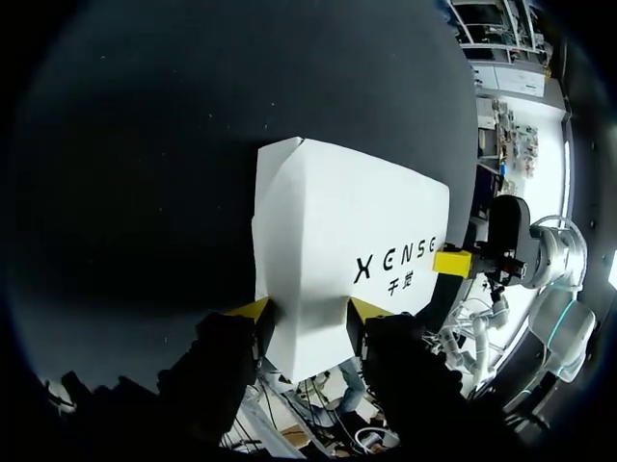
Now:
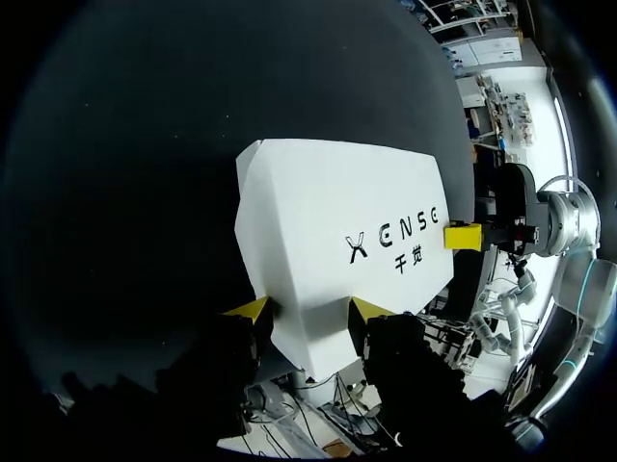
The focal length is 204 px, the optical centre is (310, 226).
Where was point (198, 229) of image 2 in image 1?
[213, 216]
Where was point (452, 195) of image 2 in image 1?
[450, 220]
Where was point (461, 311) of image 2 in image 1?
[433, 322]
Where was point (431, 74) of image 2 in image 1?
[458, 97]
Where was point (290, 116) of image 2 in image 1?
[326, 116]
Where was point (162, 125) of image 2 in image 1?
[192, 96]
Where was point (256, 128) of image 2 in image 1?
[292, 121]
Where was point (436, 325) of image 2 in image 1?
hidden
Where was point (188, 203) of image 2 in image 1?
[207, 187]
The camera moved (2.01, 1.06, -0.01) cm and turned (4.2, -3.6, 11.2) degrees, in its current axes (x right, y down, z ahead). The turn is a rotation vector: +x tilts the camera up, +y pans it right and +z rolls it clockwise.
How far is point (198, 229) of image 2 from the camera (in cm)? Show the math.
In image 1: (213, 216)
Lens distortion: too large to triangulate
Depth by eye ≈ 11.0 cm
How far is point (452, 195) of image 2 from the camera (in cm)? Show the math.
In image 1: (450, 220)
Lens distortion: too large to triangulate
Depth by eye ≈ 33.1 cm
